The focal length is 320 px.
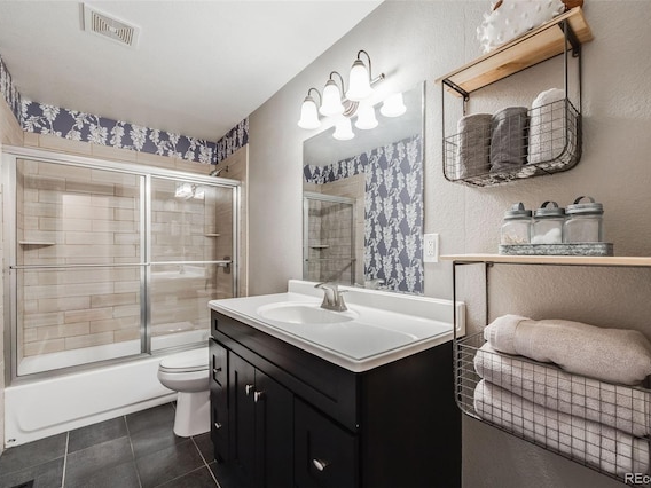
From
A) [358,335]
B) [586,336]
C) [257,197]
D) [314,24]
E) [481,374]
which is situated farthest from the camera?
[257,197]

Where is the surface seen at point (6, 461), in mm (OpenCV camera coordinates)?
(-1718, 1170, 1785)

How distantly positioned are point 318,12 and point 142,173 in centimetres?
181

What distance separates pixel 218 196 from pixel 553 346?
2871 mm

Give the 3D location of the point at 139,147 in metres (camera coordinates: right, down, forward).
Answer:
(-1.76, -0.92, 3.11)

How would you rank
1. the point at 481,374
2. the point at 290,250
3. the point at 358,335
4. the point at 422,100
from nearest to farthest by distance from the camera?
the point at 481,374 < the point at 358,335 < the point at 422,100 < the point at 290,250

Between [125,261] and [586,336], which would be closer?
[586,336]

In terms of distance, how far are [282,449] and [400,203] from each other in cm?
104

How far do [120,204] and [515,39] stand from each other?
3115 millimetres

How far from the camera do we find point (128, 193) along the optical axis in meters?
2.87

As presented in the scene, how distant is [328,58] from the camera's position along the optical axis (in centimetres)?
186

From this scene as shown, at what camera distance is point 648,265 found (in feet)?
2.00

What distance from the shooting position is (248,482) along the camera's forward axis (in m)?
1.33

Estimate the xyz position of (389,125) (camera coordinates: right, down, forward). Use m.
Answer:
(0.29, -0.54, 1.46)

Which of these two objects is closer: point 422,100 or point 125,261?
point 422,100

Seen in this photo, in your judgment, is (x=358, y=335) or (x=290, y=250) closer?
(x=358, y=335)

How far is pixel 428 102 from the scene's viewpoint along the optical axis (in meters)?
1.30

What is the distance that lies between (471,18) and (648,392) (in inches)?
48.6

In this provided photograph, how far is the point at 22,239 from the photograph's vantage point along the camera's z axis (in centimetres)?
235

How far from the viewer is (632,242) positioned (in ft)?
2.70

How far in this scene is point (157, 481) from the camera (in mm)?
1595

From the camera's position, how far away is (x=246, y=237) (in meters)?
2.81

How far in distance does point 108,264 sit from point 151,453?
156 cm
